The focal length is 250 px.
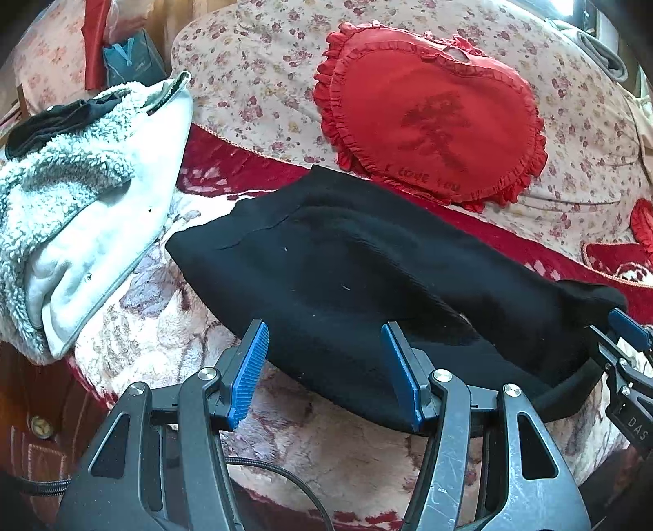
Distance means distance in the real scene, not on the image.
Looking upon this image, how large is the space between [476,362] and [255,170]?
38.3 centimetres

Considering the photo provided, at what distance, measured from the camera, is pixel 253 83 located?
442 mm

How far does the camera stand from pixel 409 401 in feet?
0.241

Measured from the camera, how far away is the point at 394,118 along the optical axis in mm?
328

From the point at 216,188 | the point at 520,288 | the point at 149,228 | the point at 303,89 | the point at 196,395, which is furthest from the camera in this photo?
the point at 303,89

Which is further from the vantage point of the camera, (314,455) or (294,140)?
(294,140)

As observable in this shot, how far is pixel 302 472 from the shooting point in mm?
146

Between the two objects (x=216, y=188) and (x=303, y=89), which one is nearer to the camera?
(x=216, y=188)

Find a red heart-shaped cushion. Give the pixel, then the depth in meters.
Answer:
(433,114), 0.303 meters

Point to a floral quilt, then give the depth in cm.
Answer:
(253, 82), 44.0 cm

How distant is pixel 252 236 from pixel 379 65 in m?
0.322

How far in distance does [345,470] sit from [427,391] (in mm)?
137

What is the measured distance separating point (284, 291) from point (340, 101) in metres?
0.331

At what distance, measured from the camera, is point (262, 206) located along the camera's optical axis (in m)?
0.271

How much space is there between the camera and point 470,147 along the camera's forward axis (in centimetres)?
31.6

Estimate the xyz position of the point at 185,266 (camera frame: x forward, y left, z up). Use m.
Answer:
(0.207, 0.126, 0.001)

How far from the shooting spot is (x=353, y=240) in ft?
0.701

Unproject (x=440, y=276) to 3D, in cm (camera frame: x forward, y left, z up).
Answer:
(19.6, -9.9, -0.7)

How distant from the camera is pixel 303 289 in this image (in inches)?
8.15

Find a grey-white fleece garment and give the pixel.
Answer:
(81, 212)
